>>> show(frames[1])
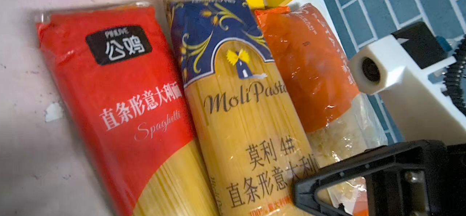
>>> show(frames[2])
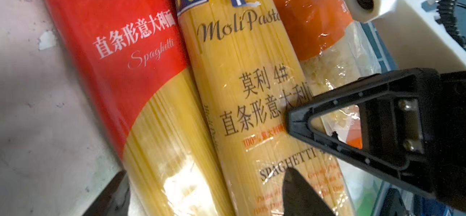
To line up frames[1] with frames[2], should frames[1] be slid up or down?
Up.

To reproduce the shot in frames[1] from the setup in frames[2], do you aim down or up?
Up.

